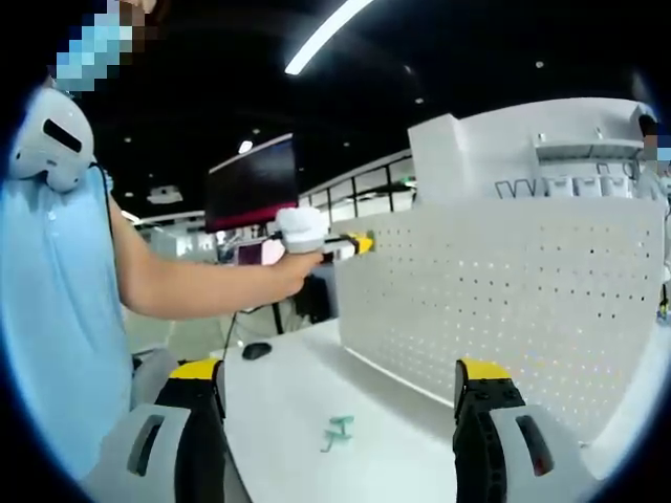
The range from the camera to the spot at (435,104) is 79.9 inches.
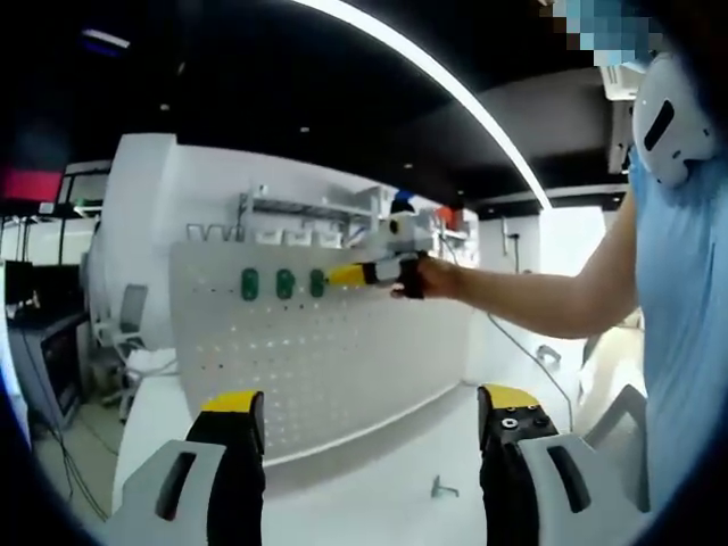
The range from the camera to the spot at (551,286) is 10.0 inches.
